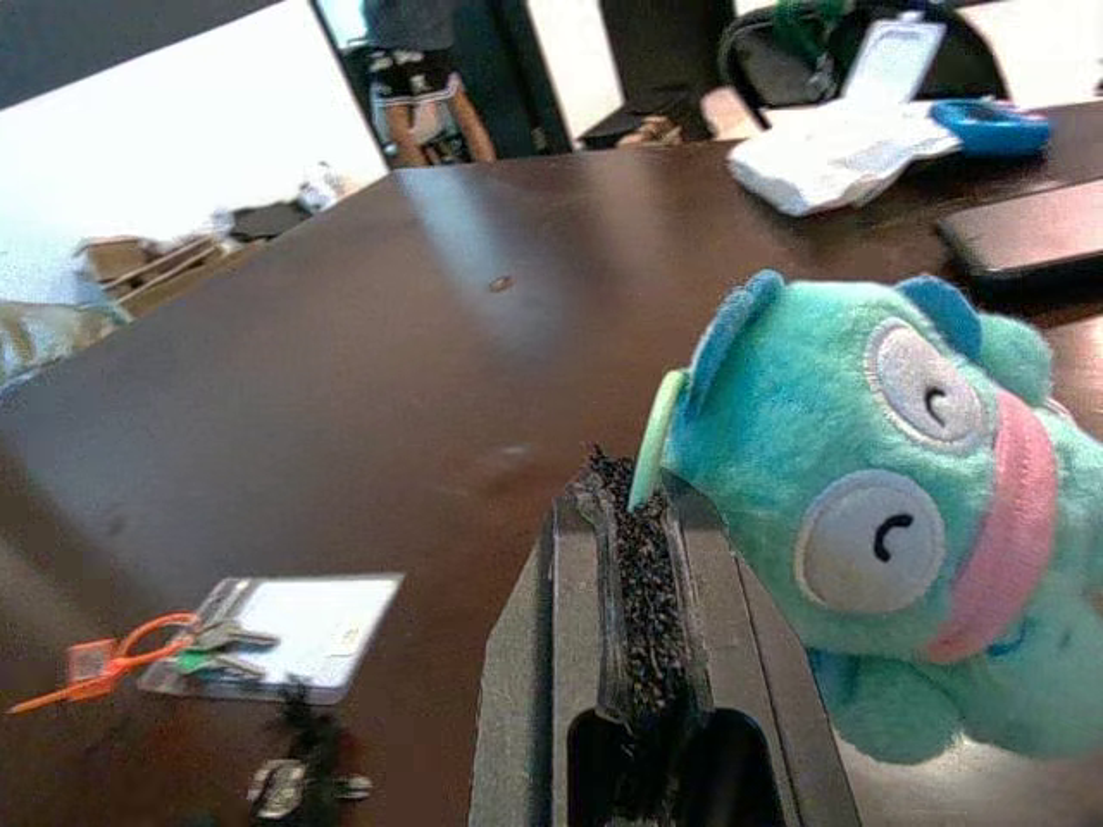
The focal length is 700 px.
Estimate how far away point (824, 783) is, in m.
0.062
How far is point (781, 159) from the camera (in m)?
0.495
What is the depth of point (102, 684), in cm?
32.0
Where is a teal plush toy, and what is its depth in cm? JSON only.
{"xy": [886, 457], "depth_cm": 10.5}
